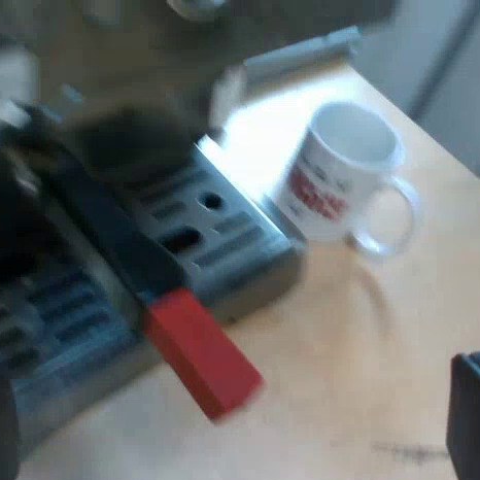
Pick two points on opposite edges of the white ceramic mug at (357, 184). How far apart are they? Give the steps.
Real size ≈ 10.5 cm
Opposite edges: (330, 240), (388, 124)
Size in the image = √((388 - 330)² + (240 - 124)²) = 130 px
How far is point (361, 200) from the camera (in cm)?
46.4
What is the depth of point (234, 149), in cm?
55.9
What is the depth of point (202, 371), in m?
0.201
